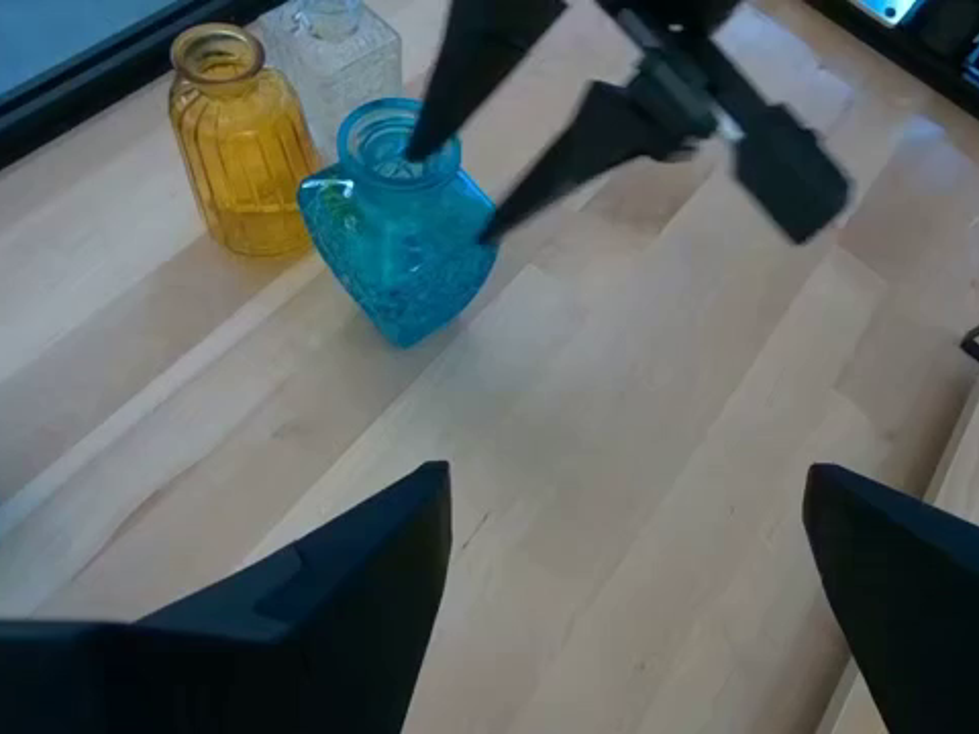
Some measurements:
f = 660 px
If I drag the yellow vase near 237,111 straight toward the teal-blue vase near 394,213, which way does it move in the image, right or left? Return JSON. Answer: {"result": "right"}
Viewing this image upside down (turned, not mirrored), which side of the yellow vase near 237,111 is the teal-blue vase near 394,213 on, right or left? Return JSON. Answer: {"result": "left"}
